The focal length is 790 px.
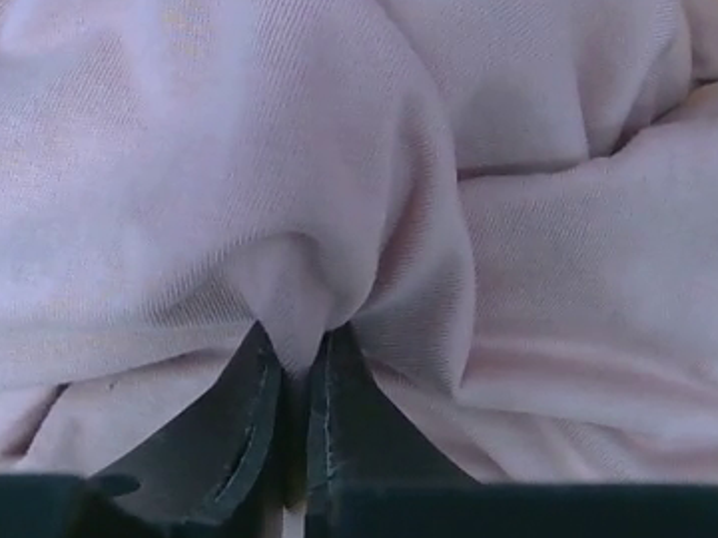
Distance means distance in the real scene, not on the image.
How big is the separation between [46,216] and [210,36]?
37 mm

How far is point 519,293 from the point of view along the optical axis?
153mm

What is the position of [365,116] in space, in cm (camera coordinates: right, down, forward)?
(0.1, -2.3, 12.0)

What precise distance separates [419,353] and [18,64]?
82 millimetres

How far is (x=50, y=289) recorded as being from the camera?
0.12m

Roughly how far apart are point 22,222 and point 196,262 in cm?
2.9

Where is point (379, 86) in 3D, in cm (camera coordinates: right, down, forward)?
(0.3, -2.8, 12.0)

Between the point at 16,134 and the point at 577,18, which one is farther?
the point at 577,18

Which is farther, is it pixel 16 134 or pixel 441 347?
pixel 441 347

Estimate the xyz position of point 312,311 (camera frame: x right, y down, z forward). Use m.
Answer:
(-0.008, 0.007, 0.127)

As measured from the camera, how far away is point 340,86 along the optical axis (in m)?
0.12

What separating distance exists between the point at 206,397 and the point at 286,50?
0.164ft

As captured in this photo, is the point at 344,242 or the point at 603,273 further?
the point at 603,273

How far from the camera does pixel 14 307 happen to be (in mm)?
121

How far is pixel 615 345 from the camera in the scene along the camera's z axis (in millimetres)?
158

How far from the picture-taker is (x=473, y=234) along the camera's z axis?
148 millimetres

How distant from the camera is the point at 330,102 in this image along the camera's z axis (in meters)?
0.12

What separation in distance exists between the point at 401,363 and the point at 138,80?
6.6cm

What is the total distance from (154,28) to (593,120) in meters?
0.09

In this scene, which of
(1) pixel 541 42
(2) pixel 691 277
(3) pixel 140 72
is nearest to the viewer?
(3) pixel 140 72

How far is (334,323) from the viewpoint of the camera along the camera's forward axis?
0.13 meters

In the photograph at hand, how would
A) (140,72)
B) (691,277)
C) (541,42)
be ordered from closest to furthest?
(140,72)
(541,42)
(691,277)

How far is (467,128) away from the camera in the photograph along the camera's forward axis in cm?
14.3
